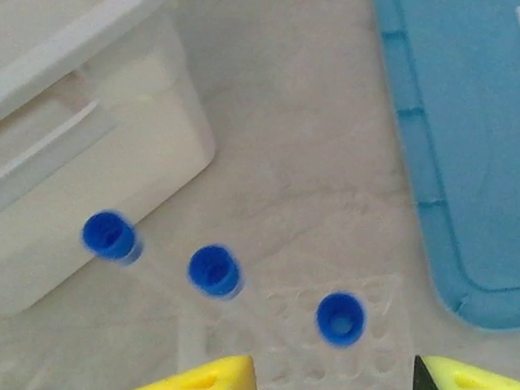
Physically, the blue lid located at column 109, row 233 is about 0.021 meters in length.
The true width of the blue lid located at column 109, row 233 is 0.014 meters.
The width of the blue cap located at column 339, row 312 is 0.015 meters.
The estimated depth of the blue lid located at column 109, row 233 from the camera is 0.165 meters.
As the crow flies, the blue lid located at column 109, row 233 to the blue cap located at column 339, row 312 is 0.083 meters.
